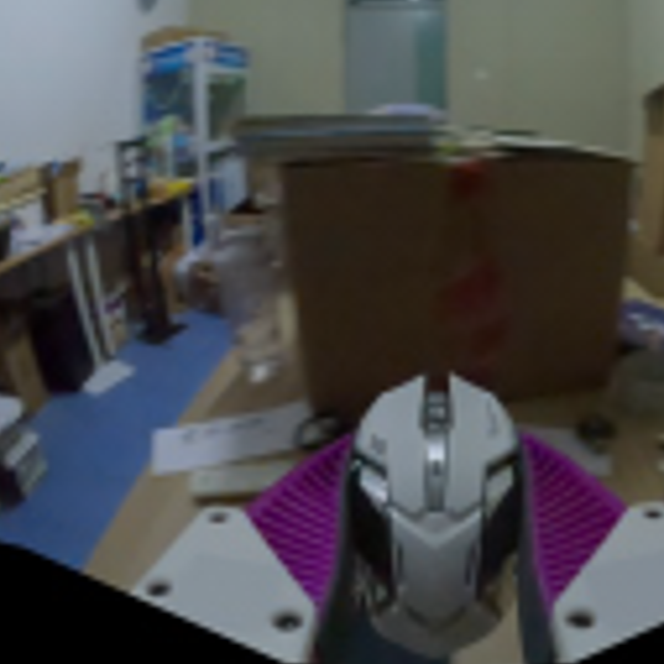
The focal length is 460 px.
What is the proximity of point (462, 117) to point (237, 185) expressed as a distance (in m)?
1.87

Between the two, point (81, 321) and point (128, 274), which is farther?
point (128, 274)

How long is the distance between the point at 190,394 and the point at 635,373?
1.82 meters

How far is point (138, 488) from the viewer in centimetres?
47.6

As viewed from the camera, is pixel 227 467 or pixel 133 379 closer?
pixel 227 467

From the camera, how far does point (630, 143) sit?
2.92 meters

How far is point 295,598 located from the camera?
0.09 metres

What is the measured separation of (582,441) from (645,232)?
80.10 inches

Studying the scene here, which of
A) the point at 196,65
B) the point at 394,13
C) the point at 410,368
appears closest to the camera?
the point at 410,368

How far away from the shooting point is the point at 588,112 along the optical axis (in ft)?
9.79

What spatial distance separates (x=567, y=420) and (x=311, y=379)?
0.32 metres

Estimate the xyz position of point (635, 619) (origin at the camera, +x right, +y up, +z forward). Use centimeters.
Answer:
(5.5, -6.2, 6.2)

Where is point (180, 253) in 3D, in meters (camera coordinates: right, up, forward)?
(-1.050, 0.494, 2.970)

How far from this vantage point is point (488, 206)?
450 millimetres

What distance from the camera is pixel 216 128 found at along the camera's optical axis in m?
3.28

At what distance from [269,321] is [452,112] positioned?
10.927ft

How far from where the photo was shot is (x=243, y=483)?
18.32 inches

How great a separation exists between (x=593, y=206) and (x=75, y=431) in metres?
2.01

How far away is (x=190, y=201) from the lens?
9.929ft

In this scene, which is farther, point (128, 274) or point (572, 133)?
point (572, 133)

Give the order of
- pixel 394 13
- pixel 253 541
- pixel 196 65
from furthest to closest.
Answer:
1. pixel 394 13
2. pixel 196 65
3. pixel 253 541

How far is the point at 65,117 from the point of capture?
7.558ft

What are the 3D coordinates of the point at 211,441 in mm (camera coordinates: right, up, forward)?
(-155, -140, 554)
